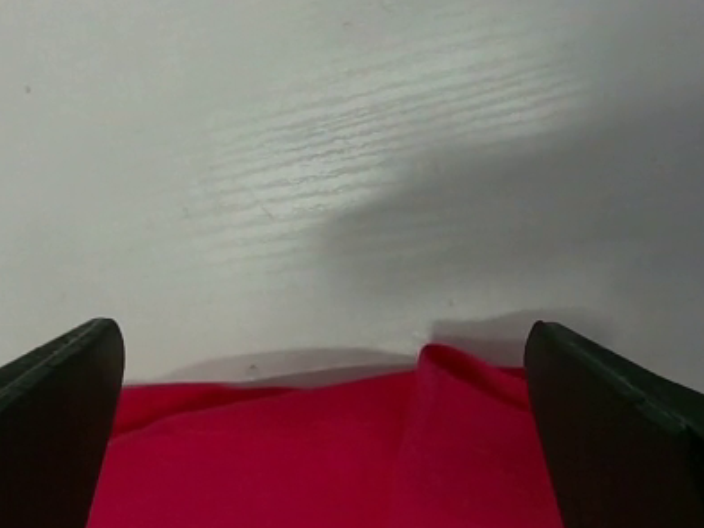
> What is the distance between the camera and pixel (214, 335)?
around 21.9 cm
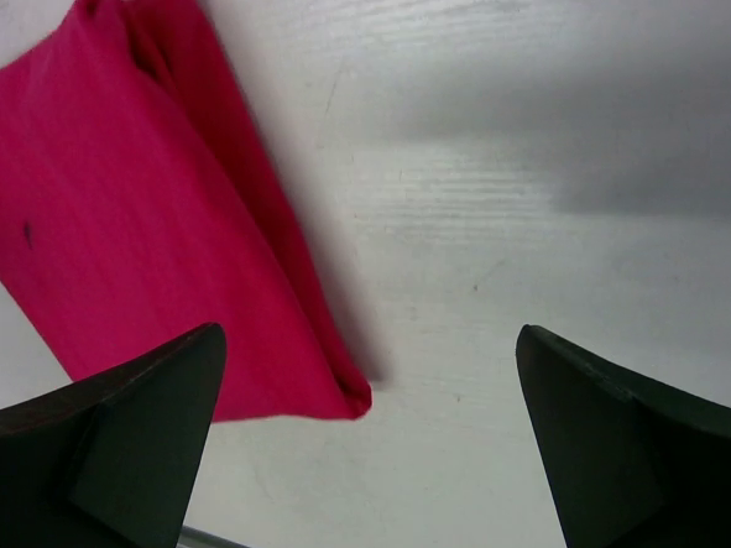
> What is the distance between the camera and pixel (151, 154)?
around 19.9 cm
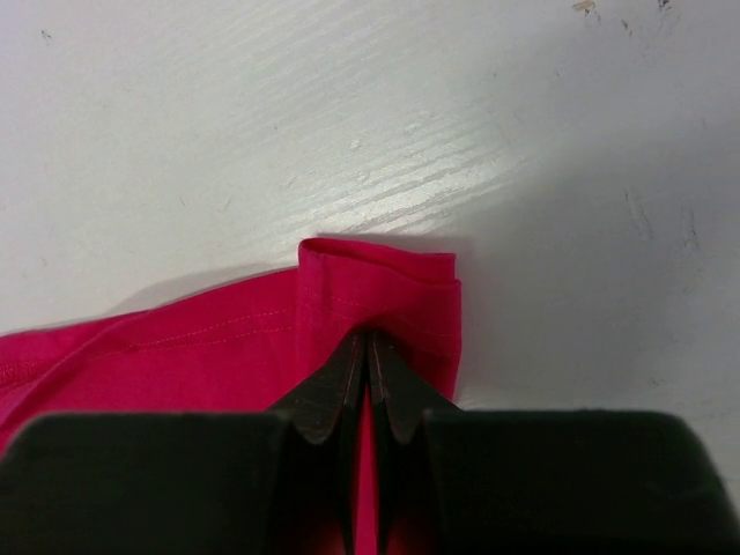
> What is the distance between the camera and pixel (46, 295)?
around 19.1 cm
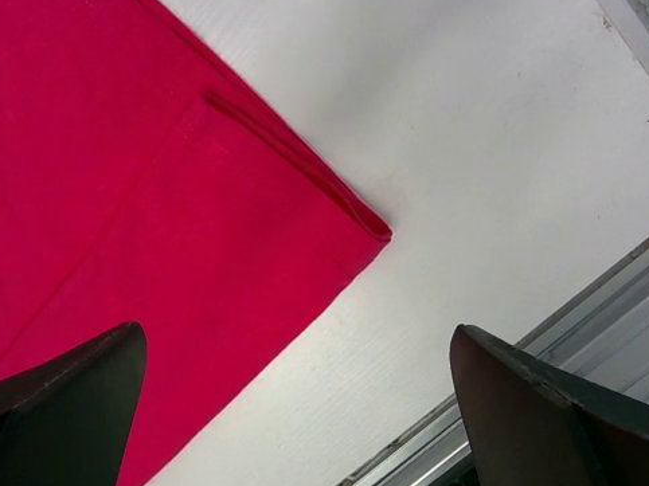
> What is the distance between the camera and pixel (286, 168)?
around 26.7 cm
